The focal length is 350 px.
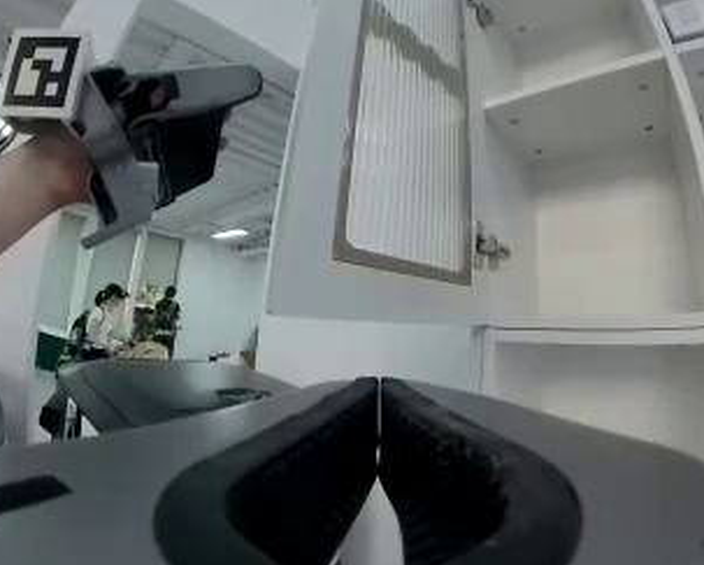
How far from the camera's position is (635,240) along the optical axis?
47.3 centimetres

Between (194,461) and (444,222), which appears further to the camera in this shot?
(444,222)

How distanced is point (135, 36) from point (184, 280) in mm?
5409

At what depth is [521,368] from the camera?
0.49 metres

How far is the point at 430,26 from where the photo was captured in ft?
1.24

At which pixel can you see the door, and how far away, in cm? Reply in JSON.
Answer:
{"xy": [405, 110], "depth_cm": 34.0}

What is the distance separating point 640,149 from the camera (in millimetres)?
458

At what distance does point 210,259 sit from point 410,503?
7084 mm

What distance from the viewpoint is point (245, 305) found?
22.103 feet

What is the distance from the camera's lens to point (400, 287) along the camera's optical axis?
0.33 metres

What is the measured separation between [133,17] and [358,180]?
139.7 cm

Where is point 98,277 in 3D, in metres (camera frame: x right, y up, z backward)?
(-4.590, -0.085, -5.821)

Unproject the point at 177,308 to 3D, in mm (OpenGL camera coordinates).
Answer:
(-3190, -542, -6307)

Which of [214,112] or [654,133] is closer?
[214,112]

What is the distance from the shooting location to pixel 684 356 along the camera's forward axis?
417 mm

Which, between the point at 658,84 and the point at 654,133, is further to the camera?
the point at 654,133

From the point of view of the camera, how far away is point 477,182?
429 mm

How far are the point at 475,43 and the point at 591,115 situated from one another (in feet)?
0.73
